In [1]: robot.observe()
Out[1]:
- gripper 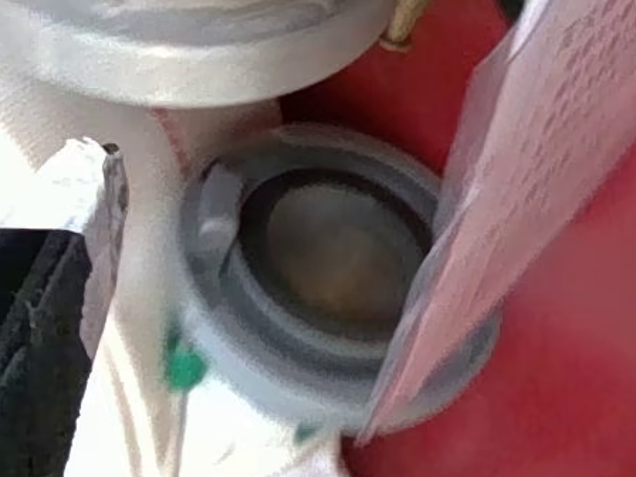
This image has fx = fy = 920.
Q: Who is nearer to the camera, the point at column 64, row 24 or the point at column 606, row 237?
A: point at column 64, row 24
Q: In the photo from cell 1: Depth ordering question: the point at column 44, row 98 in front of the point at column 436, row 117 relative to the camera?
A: Yes
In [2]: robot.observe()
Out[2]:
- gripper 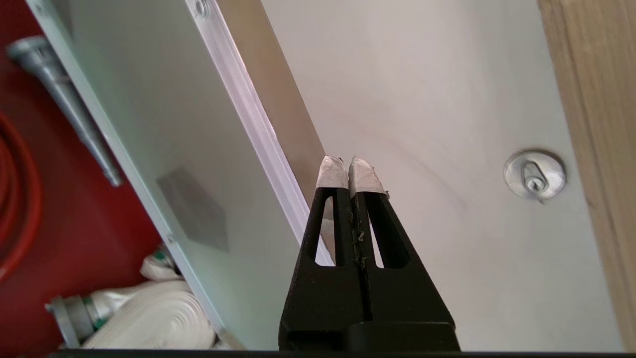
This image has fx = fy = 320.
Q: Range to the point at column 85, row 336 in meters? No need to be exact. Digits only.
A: 0.59
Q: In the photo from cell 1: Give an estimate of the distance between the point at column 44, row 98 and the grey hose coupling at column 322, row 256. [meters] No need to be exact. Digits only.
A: 0.09
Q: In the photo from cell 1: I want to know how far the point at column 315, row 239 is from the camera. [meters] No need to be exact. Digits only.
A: 0.29
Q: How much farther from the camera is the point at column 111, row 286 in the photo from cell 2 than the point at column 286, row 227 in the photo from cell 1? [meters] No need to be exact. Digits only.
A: 0.42
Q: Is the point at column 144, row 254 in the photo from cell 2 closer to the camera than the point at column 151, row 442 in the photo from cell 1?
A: No
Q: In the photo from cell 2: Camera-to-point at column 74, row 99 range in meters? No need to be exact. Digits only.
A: 0.62
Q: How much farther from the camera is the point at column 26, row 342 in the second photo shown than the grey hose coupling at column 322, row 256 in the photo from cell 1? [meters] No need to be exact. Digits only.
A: 0.31
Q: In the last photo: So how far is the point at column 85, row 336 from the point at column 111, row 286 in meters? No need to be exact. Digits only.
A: 0.13
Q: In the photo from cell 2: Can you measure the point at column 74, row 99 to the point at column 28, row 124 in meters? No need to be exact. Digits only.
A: 0.10
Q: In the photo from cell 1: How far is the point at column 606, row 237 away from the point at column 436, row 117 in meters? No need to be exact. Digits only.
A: 0.07
